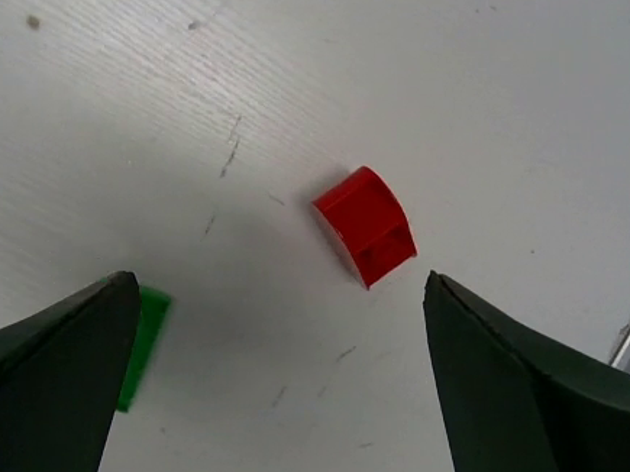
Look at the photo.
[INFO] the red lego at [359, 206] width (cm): 3
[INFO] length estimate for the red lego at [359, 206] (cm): 5
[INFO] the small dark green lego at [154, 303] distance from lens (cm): 29
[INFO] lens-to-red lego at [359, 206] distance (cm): 27
